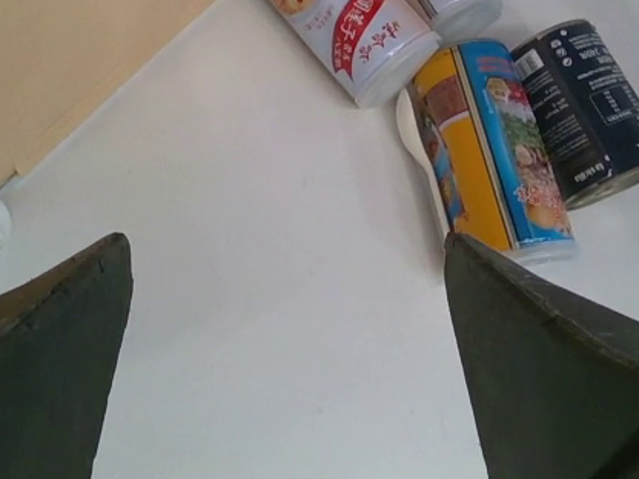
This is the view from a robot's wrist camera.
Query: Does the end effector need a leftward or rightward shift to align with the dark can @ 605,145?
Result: right
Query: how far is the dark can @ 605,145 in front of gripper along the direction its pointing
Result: 6.5 in
